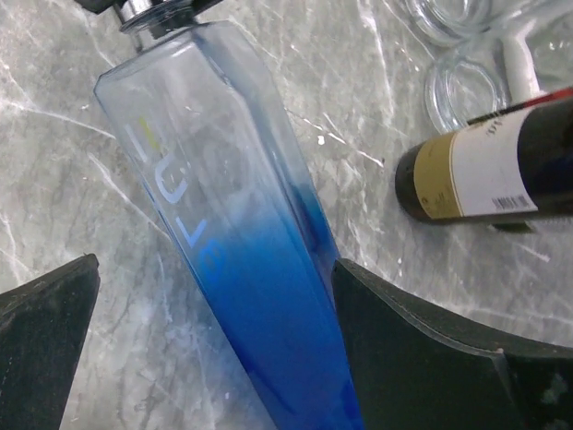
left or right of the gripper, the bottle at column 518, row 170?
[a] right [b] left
a
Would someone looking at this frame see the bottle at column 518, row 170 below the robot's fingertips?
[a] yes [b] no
b
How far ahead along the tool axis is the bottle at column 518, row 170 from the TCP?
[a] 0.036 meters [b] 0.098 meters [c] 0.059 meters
b
